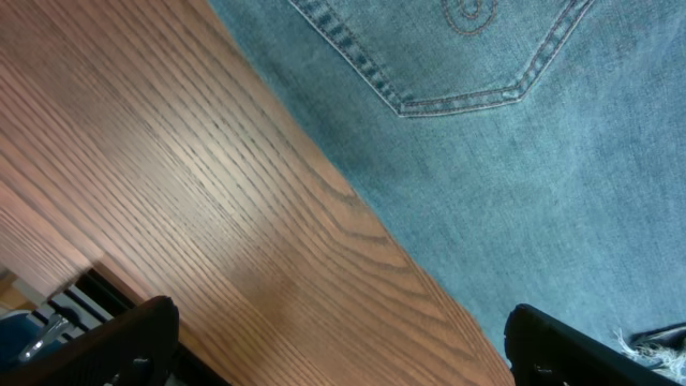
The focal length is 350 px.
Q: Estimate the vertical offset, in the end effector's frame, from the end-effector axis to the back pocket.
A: Up by 5.6 cm.
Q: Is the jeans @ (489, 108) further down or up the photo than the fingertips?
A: Up.
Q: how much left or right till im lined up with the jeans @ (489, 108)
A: Right by 8.4 cm.
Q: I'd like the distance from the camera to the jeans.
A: 20.0 cm.
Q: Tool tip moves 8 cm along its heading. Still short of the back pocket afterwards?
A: Yes.
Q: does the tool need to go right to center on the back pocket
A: Yes.
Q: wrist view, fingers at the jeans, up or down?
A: Up.
